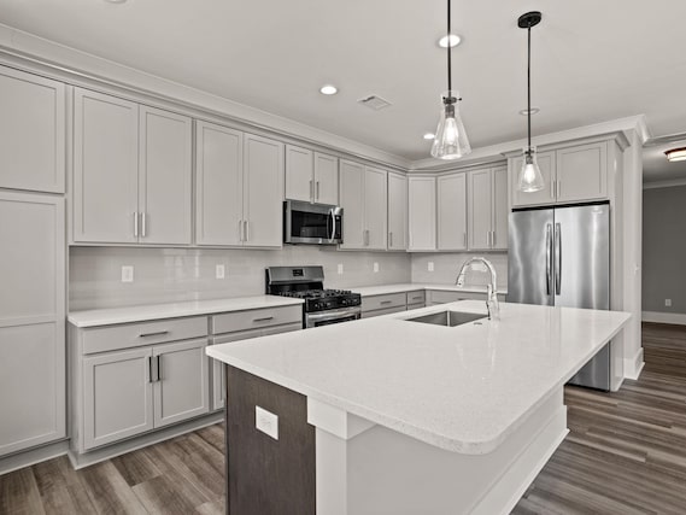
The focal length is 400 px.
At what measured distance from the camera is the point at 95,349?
2.31 meters

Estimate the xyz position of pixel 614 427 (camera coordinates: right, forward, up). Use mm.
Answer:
(1948, 2895, -1221)

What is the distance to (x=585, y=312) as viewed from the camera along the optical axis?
7.97 feet

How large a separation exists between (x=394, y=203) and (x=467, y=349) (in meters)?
3.65

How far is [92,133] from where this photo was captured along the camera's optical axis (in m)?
2.57

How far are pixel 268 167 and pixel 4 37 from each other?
6.21 ft

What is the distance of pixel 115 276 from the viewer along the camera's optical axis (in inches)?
115

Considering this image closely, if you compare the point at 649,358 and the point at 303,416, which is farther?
the point at 649,358

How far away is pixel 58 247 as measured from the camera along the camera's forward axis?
2415 millimetres

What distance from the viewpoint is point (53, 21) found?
218 cm

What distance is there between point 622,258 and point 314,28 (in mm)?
3572

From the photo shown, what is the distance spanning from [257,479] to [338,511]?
44cm

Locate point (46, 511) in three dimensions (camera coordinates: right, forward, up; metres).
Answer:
(-1.43, 1.90, -1.23)

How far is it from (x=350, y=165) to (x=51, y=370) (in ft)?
10.6

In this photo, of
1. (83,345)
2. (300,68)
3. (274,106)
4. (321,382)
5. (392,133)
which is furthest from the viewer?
(392,133)

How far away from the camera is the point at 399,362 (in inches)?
53.1

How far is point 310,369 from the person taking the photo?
1.27 meters

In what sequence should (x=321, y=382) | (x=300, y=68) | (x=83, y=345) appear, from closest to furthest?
(x=321, y=382) → (x=83, y=345) → (x=300, y=68)

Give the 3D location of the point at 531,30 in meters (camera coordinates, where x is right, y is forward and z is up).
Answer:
(1.08, 2.32, 1.31)

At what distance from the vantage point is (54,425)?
2.38m

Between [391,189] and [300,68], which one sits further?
[391,189]

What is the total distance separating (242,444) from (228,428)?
0.12 metres

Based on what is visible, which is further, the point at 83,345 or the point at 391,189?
the point at 391,189
